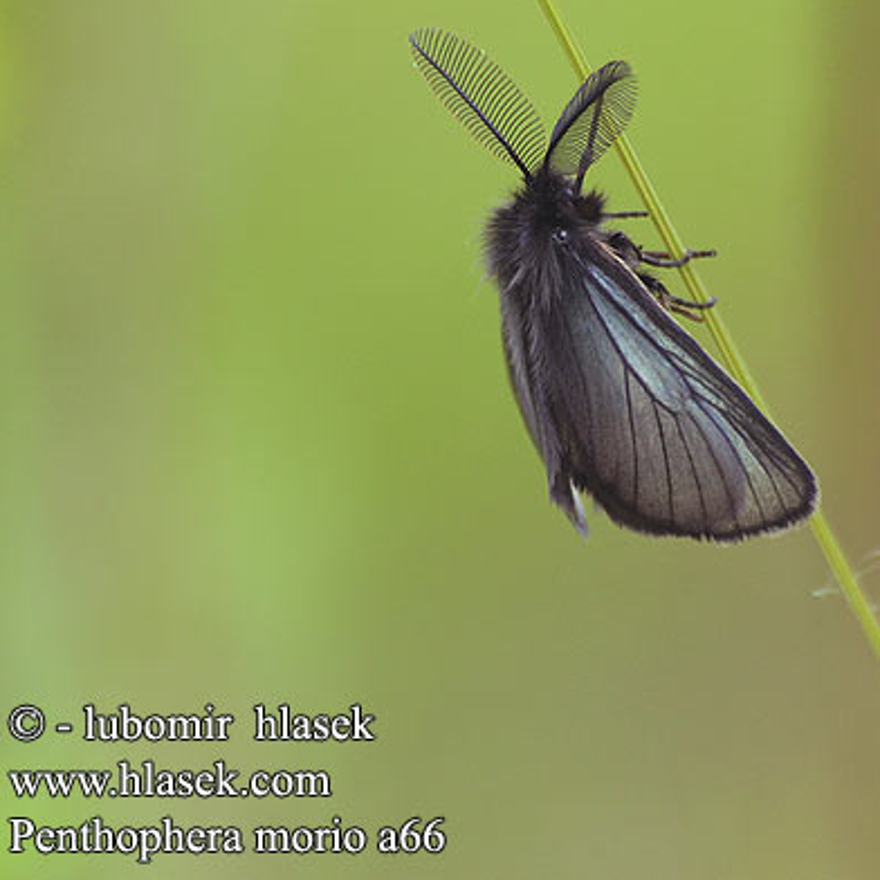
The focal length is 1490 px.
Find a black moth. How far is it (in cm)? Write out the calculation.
Position in the image: (609, 326)
Endpoints: (452, 34), (717, 537)
Size in pixels = √((717 - 452)² + (537 - 34)²) = 569 px
True size ≈ 1.9 cm
Depth = focal length · true size / size in pixels = 1490 · 1.9 / 569 = 5.0 cm
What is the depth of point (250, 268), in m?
0.069
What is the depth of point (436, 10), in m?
0.065
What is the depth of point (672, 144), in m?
0.066
